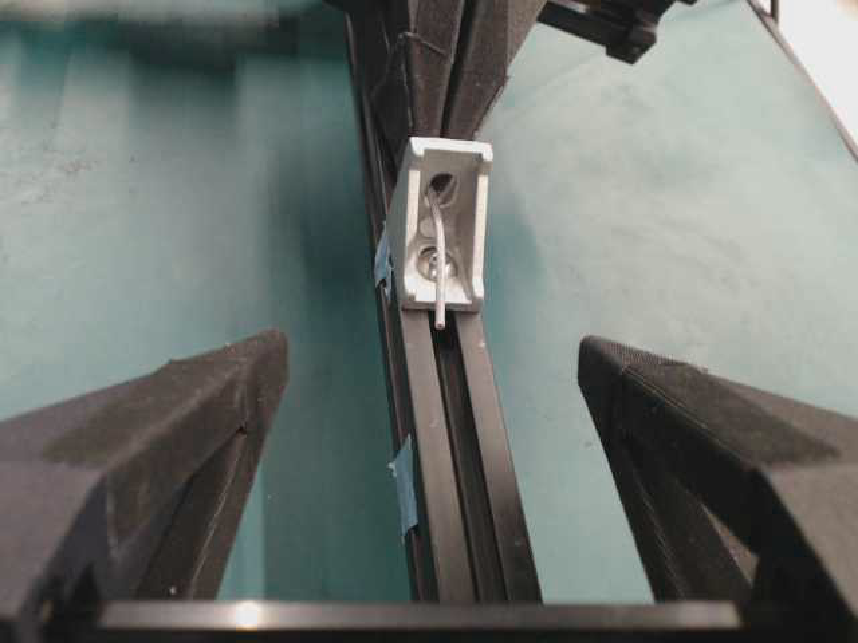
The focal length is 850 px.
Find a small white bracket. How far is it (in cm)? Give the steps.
Position in the image: (443, 173)
Opposite edges: (432, 307), (442, 139)
Apparent size = sqrt((442 - 432)^2 + (307 - 139)^2) = 168 px
Real size: about 3.7 cm
Depth = focal length * real size / apparent size = 850 * 3.7 / 168 = 18.7 cm
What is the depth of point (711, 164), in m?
0.32
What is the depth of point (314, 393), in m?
0.22
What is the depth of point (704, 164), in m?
0.32
